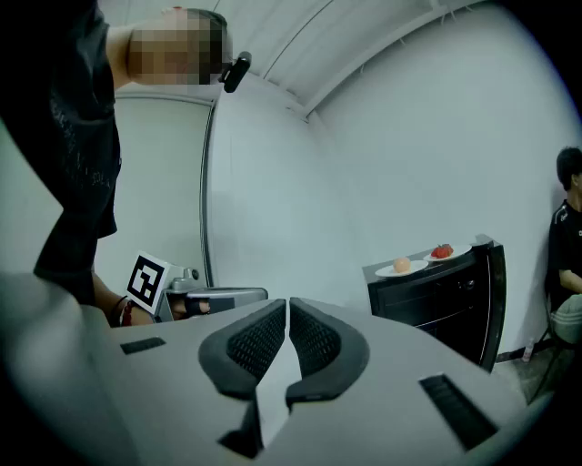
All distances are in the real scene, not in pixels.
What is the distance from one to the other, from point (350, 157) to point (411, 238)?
80.6 cm

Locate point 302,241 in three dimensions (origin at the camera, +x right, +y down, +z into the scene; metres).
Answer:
(0.059, 0.049, 0.750)

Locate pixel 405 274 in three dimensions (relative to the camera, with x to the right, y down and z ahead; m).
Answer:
(0.290, 0.107, 0.285)

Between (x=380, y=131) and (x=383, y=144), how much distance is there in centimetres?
12.4

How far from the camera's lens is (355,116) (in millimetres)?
970

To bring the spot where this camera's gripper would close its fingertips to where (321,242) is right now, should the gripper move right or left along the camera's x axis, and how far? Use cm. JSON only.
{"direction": "right", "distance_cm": 19.3}

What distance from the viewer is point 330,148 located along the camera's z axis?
118.2 cm

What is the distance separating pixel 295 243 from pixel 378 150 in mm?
978

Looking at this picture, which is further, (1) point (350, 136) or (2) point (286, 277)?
(1) point (350, 136)

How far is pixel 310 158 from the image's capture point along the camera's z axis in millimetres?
1087

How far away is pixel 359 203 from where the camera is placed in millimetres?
1021

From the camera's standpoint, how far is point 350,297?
878 mm

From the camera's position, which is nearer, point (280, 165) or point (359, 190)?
point (280, 165)

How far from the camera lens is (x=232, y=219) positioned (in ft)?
1.78

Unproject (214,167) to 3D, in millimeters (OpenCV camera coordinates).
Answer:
(-355, -301, 546)

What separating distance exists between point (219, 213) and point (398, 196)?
1.10 m

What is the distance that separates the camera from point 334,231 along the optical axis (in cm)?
96.4

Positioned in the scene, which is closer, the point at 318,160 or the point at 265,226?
the point at 265,226

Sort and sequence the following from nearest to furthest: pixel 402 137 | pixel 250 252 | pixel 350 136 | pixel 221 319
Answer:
pixel 221 319
pixel 250 252
pixel 402 137
pixel 350 136

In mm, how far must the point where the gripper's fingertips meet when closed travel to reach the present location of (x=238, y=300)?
88

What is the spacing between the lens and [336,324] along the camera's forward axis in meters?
0.06

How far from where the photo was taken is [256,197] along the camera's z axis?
0.65 meters

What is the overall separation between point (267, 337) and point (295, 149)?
3.848ft

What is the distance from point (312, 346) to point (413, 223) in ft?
3.47

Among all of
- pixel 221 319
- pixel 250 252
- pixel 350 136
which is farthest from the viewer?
pixel 350 136

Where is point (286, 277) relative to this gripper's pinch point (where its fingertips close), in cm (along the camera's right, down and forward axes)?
(-1.5, 15.5, 51.7)

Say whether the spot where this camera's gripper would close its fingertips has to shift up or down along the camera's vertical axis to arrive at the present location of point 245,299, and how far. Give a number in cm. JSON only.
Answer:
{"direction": "down", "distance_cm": 3.5}
